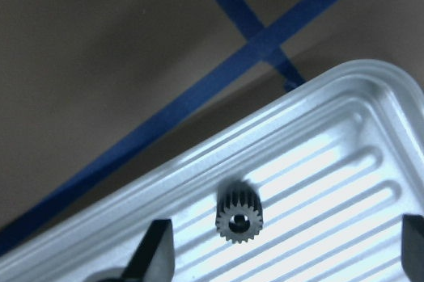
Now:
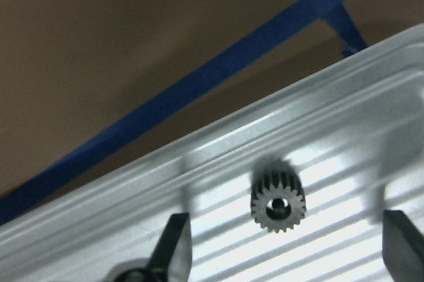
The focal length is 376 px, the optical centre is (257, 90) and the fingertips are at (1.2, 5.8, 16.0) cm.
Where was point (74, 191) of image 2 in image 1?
[63, 223]
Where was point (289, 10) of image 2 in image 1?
[235, 56]
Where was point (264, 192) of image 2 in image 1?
[226, 210]
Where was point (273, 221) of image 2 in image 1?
[235, 234]
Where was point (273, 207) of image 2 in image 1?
[235, 222]
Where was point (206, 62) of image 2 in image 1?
[168, 104]
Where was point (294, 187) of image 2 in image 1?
[251, 204]
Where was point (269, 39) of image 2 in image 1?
[220, 80]
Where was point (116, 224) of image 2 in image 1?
[102, 246]
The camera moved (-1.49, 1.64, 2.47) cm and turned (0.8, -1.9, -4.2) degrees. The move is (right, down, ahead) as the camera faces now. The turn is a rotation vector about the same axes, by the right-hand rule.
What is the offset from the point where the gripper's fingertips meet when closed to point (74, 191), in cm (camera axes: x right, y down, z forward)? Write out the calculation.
In image 1: (63, 223)
Lens distortion: small
Without the rotation = (63, 223) rotated by (-0.8, 1.9, 4.2) degrees = (68, 213)
Shift in y = 213 - 191 = 22 px
Pixels from centre = 213 - 90 = 123 px
Depth = (focal length × move down - pixels from centre × move ahead) / shift = (376 × 1.64 - 123 × 2.47) / 22 = (616.64 - 303.81) / 22 = 312.83 / 22 = 14.2 cm
Right of the camera = (x - centre x) × depth / focal length = (74 - 257) × 14.2 / 376 = -6.9 cm
Down from the camera = (y - centre y) × depth / focal length = (191 - 90) × 14.2 / 376 = 3.8 cm
Offset = (right, down, depth) - fingertips = (-6.9, 3.8, 14.2) - (1.2, 5.8, 16.0) = (-8.1, -2.0, -1.8) cm
If I closed now, would that point be between the fingertips? no
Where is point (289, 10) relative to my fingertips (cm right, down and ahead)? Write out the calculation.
In image 1: (235, 56)
Lens distortion: small
Without the rotation = (235, 56) rotated by (-0.8, 1.9, 4.2) degrees = (250, 60)
Shift in y = 60 - 10 = 50 px
Pixels from centre = 60 - 90 = -30 px
Depth = (focal length × move down - pixels from centre × move ahead) / shift = (376 × 1.64 - (-30) × 2.47) / 50 = (616.64 - (-74.1)) / 50 = 690.74 / 50 = 13.8 cm
Right of the camera = (x - centre x) × depth / focal length = (289 - 257) × 13.8 / 376 = 1.2 cm
Down from the camera = (y - centre y) × depth / focal length = (10 - 90) × 13.8 / 376 = -2.9 cm
Offset = (right, down, depth) - fingertips = (1.2, -2.9, 13.8) - (1.2, 5.8, 16.0) = (0.0, -8.7, -2.2) cm
If I closed now, would that point be between the fingertips? no
